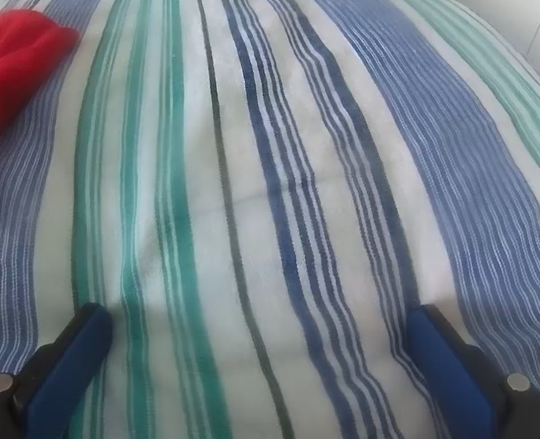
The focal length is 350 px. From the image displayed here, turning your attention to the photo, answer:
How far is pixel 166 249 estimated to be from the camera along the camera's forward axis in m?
0.10

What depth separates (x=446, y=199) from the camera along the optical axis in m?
0.11

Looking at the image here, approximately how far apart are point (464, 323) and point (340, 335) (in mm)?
40

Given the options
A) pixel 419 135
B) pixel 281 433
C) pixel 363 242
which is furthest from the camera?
pixel 419 135

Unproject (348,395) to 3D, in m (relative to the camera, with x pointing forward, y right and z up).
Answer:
(0.075, 0.019, -0.043)

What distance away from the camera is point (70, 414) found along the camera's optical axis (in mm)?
63

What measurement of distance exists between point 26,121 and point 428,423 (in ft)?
0.63

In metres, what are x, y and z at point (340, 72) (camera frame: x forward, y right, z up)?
(0.146, 0.033, 0.066)

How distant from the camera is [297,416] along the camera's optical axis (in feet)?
0.23

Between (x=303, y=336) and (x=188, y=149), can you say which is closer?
(x=303, y=336)

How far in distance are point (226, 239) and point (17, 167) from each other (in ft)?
0.30

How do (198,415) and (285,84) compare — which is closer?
(198,415)

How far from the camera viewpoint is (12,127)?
0.12 meters

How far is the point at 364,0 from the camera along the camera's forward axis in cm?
19.3

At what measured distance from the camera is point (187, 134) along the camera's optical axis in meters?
0.12

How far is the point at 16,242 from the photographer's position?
89 millimetres

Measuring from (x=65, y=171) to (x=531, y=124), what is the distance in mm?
216

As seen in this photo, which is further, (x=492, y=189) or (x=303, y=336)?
(x=492, y=189)

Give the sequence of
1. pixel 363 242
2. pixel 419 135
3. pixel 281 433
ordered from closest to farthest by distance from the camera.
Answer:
pixel 281 433 → pixel 363 242 → pixel 419 135

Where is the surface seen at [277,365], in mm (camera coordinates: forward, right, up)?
(78, 2, -35)

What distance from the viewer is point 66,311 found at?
0.08 meters

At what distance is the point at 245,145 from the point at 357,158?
0.04 metres
